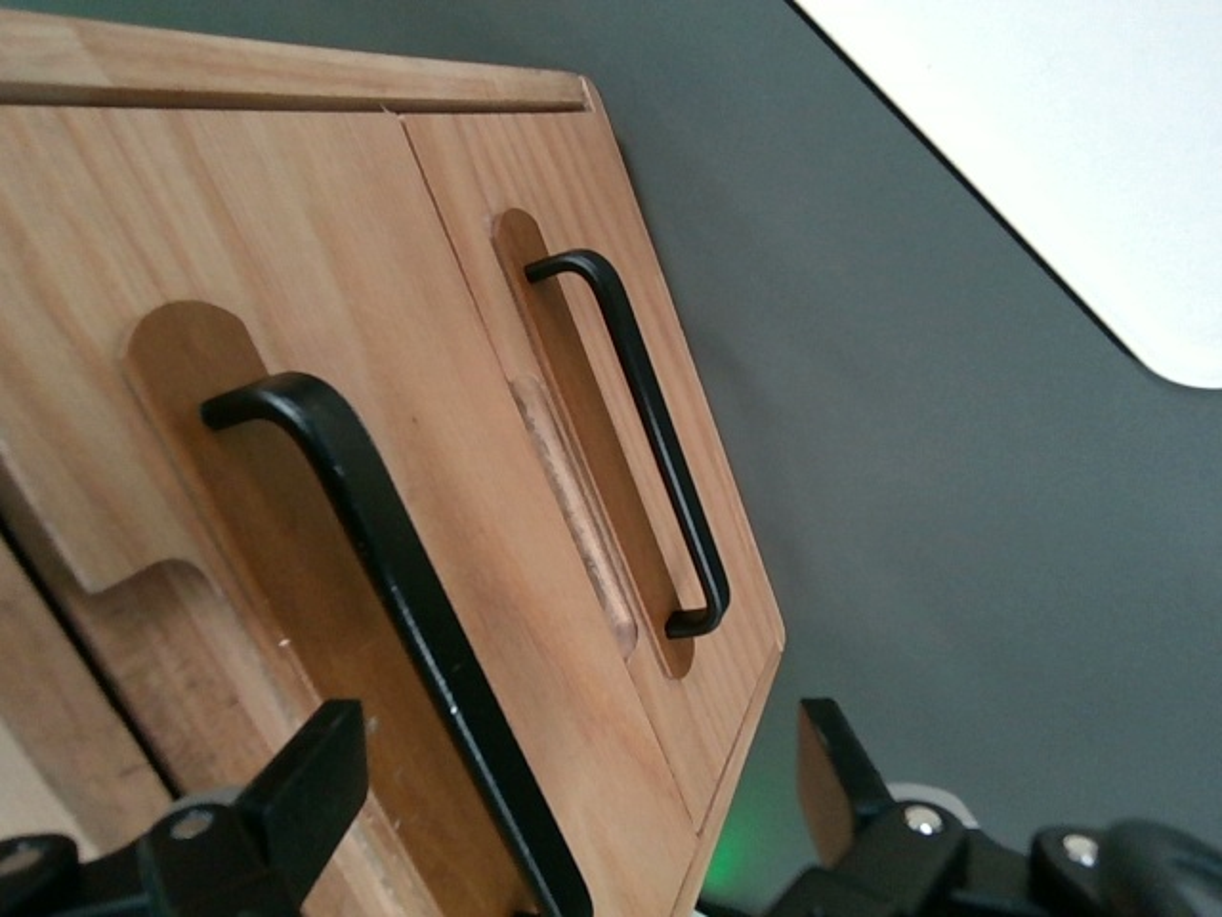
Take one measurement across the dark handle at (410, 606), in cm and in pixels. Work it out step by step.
Physical size ~ 12.1 cm
Endpoints: (256, 383), (549, 808)
Size in the image = sqrt((549 - 256)**2 + (808 - 383)**2) = 516 px
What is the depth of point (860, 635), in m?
0.44
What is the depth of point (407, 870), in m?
0.18
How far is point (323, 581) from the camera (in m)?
0.17
